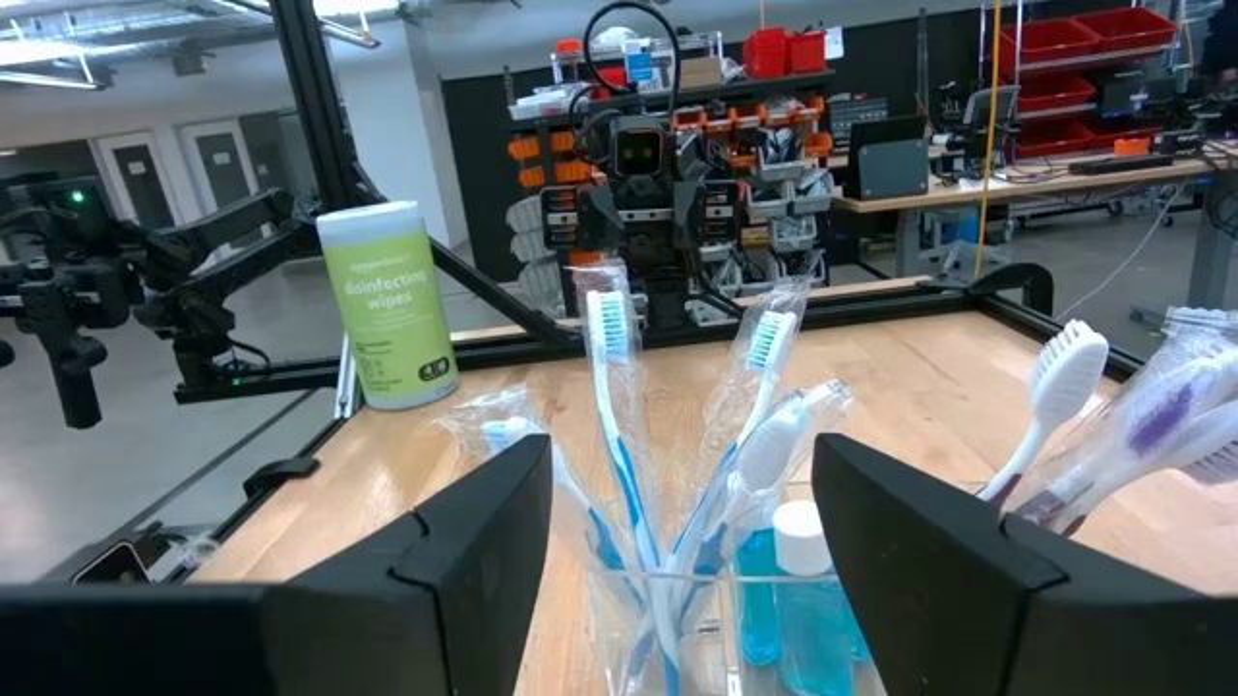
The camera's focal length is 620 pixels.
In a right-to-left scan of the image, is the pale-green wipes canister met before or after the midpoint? after
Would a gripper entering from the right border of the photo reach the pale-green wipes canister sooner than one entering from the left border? no
